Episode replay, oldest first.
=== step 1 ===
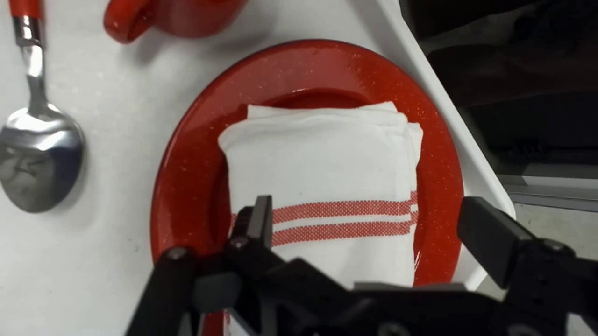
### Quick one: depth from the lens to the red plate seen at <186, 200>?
217 mm

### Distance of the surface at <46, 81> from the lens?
202 mm

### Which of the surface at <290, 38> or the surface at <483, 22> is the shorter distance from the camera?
the surface at <290, 38>

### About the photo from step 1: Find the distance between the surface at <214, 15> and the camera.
199 mm

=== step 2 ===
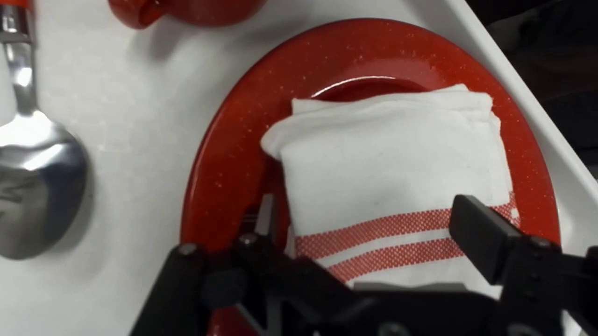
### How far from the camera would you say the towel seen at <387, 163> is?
170 mm

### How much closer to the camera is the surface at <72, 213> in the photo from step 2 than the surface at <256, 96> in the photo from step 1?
92 mm

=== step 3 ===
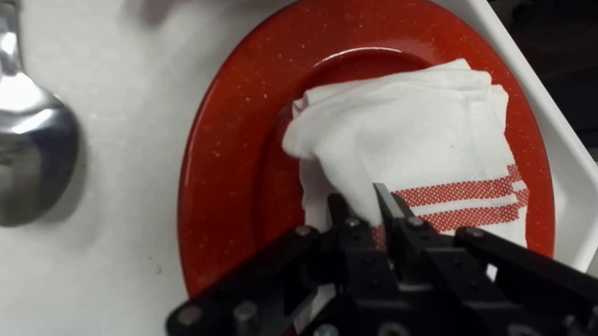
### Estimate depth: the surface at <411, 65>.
220 mm

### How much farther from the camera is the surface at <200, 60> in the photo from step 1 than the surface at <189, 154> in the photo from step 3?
80 mm

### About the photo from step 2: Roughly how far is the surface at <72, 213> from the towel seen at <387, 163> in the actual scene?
144 mm

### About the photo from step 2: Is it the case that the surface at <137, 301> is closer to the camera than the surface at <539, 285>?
no

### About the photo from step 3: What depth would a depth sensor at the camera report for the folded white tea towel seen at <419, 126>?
177 mm

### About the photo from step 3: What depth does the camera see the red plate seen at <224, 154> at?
163 mm

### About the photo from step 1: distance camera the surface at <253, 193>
208 mm

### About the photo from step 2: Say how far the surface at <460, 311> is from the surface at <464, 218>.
75 mm

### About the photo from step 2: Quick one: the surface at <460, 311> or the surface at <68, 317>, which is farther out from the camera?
the surface at <68, 317>

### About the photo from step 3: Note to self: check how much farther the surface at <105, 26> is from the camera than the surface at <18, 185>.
33 mm

